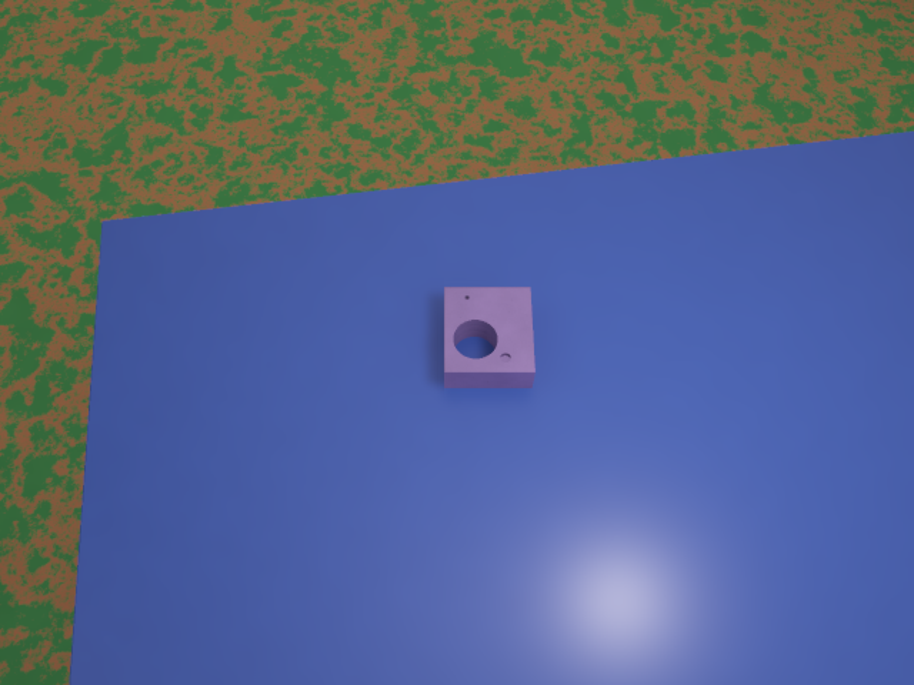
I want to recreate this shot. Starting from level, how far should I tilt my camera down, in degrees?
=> roughly 61 degrees
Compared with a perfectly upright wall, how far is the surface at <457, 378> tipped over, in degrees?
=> roughly 2 degrees
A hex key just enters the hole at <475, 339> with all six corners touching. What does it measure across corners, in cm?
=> roughly 5 cm
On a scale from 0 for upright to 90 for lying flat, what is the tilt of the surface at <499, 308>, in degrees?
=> roughly 90 degrees
